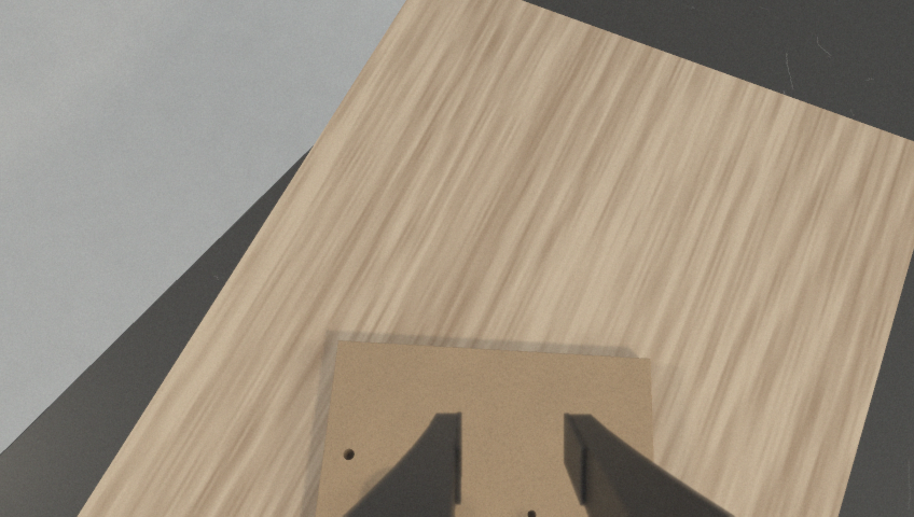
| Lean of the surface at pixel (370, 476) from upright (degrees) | 90 deg |
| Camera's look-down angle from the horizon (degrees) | 67 deg |
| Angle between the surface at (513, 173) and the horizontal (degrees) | 0 deg |
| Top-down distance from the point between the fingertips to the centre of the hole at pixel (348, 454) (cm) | 9 centimeters |
